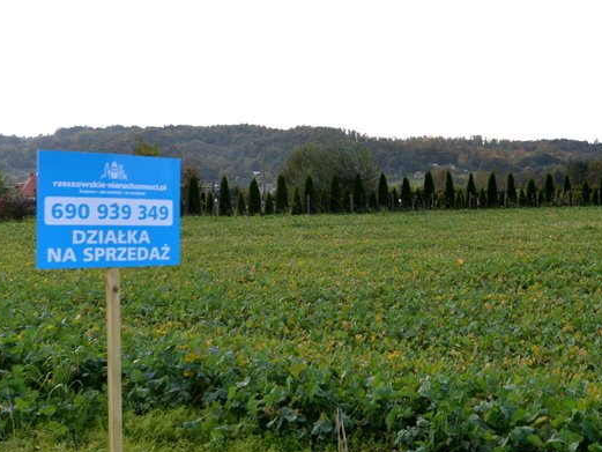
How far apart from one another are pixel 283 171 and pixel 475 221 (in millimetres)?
25529

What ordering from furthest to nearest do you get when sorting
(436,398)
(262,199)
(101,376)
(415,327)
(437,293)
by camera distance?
(262,199) → (437,293) → (415,327) → (101,376) → (436,398)

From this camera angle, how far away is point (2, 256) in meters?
16.9

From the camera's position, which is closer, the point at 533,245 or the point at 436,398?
the point at 436,398

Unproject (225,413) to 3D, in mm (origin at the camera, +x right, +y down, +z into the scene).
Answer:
(-504, 1294, 5360)

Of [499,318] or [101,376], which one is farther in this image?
[499,318]

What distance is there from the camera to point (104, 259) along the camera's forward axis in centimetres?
360

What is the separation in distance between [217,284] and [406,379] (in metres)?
7.00

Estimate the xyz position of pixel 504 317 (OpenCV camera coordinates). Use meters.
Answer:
(2.52, 1.13, 9.06)

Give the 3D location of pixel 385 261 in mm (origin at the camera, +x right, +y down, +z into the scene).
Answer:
(1651, 694, 14428)

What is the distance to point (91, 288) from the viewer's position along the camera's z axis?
11482 mm

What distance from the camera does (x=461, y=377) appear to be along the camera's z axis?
5.35 m

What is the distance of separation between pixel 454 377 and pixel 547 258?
8632 mm

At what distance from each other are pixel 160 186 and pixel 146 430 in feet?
6.74

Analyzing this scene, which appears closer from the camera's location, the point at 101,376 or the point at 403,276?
the point at 101,376

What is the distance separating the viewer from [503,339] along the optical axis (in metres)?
7.98

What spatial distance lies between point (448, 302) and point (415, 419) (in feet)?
17.8

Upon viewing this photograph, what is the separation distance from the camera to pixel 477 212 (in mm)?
35716

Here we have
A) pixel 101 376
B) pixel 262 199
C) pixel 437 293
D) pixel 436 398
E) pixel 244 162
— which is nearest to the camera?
pixel 436 398

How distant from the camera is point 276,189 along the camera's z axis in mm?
42825

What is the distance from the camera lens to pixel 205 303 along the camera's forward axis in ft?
33.7

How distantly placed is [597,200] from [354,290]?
1404 inches

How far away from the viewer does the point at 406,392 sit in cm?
490
